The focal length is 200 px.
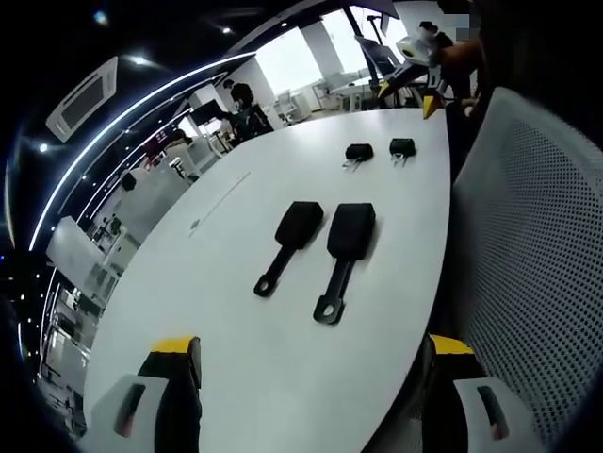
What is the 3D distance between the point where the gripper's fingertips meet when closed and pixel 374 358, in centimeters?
9.0

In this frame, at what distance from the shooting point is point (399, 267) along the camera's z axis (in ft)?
0.687

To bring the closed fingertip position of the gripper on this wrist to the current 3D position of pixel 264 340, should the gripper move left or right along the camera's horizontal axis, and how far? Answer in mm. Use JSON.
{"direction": "left", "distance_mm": 59}

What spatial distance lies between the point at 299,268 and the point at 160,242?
0.655 metres

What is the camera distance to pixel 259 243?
34.0cm

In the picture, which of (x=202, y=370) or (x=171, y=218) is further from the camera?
(x=171, y=218)

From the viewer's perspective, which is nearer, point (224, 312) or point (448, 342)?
point (448, 342)

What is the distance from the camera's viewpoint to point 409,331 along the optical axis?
0.528ft

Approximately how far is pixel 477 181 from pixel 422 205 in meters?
0.093

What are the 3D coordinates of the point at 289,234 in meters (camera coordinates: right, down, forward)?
(-0.029, -0.007, 0.281)

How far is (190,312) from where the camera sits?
11.61 inches

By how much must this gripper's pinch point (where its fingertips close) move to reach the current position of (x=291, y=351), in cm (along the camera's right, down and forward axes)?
(-2.4, 6.5, 7.9)

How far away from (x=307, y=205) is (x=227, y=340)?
0.749 ft

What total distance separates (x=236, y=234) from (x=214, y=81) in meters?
6.140

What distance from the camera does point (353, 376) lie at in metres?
0.154

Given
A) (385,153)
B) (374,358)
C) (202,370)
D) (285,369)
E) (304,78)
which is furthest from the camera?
(304,78)

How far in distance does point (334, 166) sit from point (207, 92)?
18.655 feet

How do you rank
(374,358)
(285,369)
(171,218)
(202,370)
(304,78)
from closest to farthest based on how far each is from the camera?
(374,358) → (285,369) → (202,370) → (171,218) → (304,78)

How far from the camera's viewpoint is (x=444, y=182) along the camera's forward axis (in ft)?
0.855

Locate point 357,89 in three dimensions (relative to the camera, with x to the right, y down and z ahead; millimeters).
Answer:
(459, -1462, 1511)

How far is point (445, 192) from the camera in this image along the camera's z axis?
0.249 metres

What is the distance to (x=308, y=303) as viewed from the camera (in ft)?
0.746

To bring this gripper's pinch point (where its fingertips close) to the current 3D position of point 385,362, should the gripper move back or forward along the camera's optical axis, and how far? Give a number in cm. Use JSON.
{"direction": "forward", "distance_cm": 3.5}

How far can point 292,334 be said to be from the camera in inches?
8.19

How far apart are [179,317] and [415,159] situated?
1.794ft

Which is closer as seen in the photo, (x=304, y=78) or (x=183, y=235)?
(x=183, y=235)

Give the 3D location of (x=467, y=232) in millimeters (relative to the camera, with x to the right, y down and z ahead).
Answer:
(203, -8, 200)
